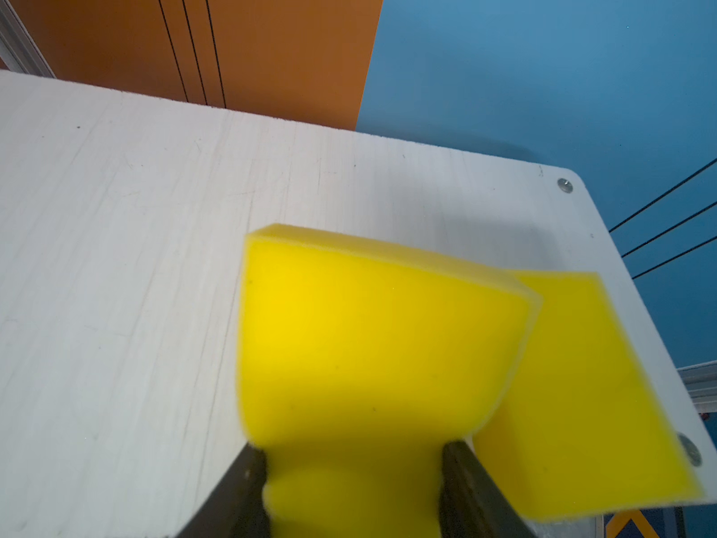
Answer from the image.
The z-distance from the camera to the surface at <506, 44> is 10.0 in.
Of the two, the surface at <503, 412> and the surface at <163, 267>, the farther is the surface at <163, 267>.
Measured from the camera, the closer of the surface at <46, 480> and the surface at <314, 349> is the surface at <314, 349>.
In this image, the depth of the surface at <608, 478> is roughly 4.0 in.
The distance between the lens and the surface at <40, 442> is 3.9 in.
Going straight from the surface at <503, 412> to the surface at <506, 44> covers 11.1 in.
